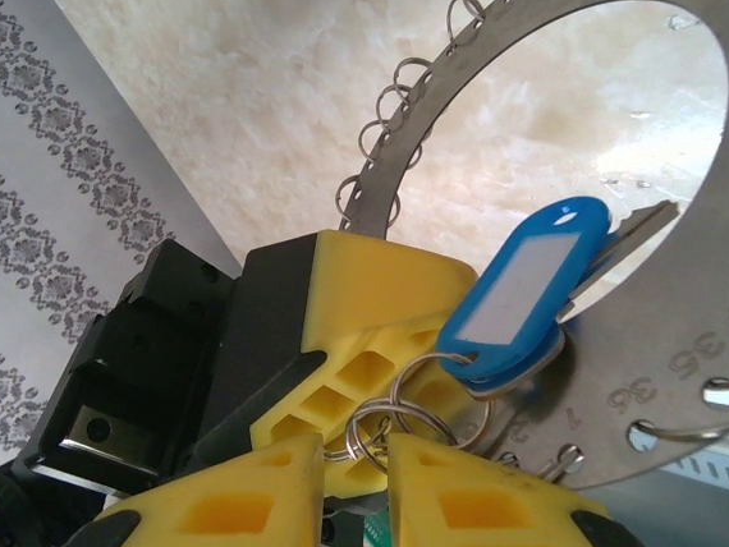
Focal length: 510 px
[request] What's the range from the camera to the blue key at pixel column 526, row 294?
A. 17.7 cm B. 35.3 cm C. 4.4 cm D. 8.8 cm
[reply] D.
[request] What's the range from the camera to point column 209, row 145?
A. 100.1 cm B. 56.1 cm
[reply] B.
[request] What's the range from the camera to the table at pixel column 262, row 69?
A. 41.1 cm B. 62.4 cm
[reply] A.
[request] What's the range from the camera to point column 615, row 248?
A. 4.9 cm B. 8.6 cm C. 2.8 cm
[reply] B.
